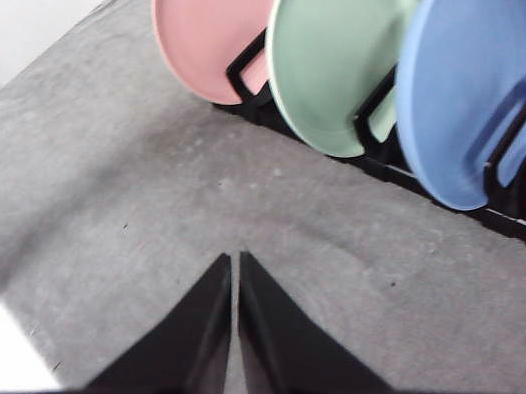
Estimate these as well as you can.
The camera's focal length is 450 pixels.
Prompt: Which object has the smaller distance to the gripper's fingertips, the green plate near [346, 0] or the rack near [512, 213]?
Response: the rack

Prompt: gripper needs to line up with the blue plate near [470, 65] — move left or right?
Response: right

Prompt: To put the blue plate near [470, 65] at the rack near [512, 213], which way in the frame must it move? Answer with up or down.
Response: down

